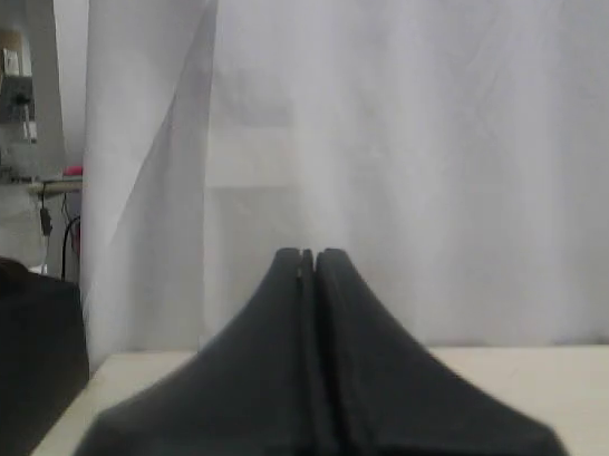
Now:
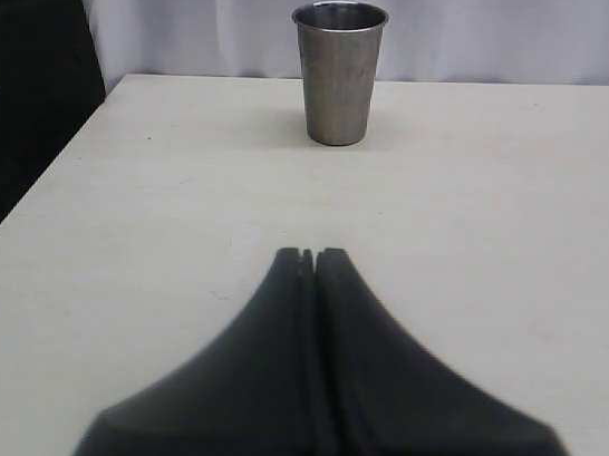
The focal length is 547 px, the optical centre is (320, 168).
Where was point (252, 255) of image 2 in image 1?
out of view
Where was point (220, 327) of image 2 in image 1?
out of view
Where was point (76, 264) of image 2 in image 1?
out of view
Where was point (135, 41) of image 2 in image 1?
[124, 321]
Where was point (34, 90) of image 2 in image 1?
[19, 383]
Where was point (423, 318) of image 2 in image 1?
out of view
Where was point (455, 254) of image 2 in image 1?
out of view
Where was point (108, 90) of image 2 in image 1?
[91, 373]
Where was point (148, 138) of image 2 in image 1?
hidden
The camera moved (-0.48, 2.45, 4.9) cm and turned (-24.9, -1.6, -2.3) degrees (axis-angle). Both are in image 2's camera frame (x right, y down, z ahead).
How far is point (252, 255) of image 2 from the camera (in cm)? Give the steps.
Match in image 1: out of view, so can't triangulate
Depth by eye ≈ 41.2 cm
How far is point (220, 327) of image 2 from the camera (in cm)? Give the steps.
Match in image 1: out of view, so can't triangulate
Depth by eye ≈ 35.4 cm
